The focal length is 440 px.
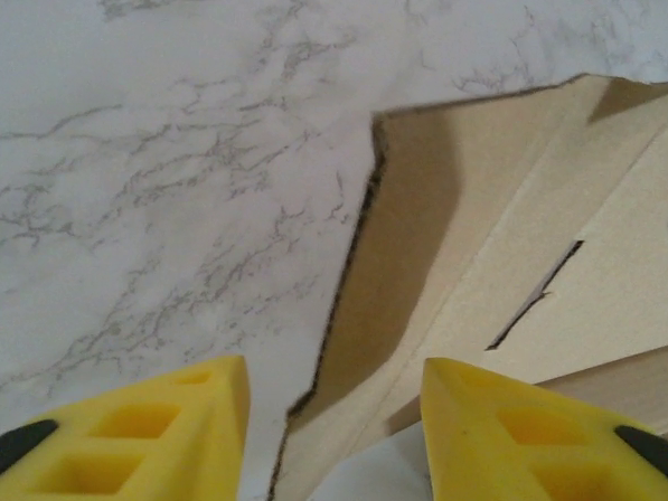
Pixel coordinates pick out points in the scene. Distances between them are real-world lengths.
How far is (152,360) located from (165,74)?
137 mm

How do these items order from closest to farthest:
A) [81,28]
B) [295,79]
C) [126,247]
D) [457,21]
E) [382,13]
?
[126,247] < [81,28] < [295,79] < [382,13] < [457,21]

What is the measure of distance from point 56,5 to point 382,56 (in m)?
0.18

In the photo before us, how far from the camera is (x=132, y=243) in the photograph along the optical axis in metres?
0.18

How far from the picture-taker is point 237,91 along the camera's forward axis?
226mm

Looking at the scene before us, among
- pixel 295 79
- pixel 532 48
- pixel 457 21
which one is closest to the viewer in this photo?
pixel 295 79

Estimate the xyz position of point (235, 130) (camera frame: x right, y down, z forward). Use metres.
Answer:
(-0.049, -0.060, 0.218)

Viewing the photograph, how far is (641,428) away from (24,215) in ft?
0.66

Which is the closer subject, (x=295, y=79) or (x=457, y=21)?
(x=295, y=79)

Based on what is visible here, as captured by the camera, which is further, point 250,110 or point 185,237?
point 250,110

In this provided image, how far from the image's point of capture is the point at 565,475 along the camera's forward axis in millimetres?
59

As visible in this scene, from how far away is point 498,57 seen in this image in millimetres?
332

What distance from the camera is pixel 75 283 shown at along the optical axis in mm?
168

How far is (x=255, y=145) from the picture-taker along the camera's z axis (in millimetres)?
220

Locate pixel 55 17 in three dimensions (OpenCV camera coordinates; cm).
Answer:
(-12.9, -10.8, 19.8)

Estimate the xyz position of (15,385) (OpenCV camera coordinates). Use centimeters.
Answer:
(-11.1, 4.7, 15.1)

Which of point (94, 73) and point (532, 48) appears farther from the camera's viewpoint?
point (532, 48)

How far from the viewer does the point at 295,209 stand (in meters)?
0.22

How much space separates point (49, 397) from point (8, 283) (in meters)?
0.04

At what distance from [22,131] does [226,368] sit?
160 mm

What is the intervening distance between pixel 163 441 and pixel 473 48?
341 millimetres

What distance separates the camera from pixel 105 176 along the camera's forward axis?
186 millimetres

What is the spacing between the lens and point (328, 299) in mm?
210
